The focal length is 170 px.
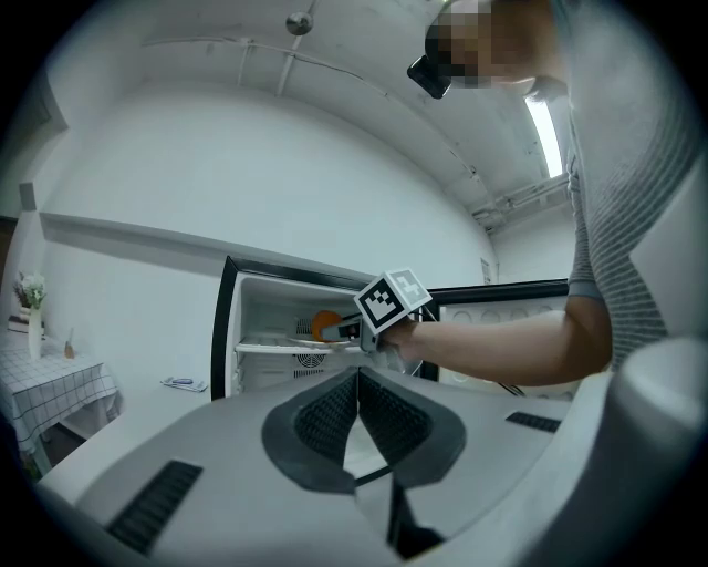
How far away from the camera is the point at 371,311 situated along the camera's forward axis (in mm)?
233

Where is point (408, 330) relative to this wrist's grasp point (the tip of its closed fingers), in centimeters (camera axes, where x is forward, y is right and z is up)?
(12.3, 7.1, -1.8)

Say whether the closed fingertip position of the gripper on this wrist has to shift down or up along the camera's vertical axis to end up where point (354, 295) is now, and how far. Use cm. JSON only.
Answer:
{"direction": "up", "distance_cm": 2.8}

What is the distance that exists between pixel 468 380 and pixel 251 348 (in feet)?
1.412

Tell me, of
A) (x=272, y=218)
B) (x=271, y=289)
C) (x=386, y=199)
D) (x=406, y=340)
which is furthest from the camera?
(x=386, y=199)

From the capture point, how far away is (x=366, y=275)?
44.82 inches

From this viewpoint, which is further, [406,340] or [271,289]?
[271,289]

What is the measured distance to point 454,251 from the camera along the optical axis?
1.786 metres

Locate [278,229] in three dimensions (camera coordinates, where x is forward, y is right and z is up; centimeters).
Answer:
(88.4, -43.6, 29.8)

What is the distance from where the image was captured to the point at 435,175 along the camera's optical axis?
1.918 meters

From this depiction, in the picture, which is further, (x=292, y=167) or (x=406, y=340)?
(x=292, y=167)

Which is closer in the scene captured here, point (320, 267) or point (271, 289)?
point (271, 289)

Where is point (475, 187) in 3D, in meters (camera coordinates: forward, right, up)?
(1.920, 1.740, 1.364)

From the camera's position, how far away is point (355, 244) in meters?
1.122

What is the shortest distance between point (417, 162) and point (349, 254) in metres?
1.724

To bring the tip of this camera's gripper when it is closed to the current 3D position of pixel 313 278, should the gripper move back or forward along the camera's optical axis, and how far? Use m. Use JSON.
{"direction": "forward", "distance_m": 0.167}

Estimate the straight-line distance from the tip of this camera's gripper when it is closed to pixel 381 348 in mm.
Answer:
152

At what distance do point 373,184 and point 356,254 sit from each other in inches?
27.82

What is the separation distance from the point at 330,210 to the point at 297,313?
2.707ft

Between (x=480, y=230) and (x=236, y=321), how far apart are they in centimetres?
340.1

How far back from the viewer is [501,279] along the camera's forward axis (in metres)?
2.393

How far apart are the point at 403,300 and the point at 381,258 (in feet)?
3.365

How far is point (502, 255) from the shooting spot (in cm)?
243.0

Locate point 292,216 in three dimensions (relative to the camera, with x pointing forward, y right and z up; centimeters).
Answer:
(93.7, -37.4, 39.5)

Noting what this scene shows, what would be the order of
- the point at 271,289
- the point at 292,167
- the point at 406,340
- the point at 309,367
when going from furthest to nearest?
the point at 292,167 → the point at 309,367 → the point at 271,289 → the point at 406,340

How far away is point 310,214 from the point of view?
994 mm

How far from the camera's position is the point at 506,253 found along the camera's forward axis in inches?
93.79
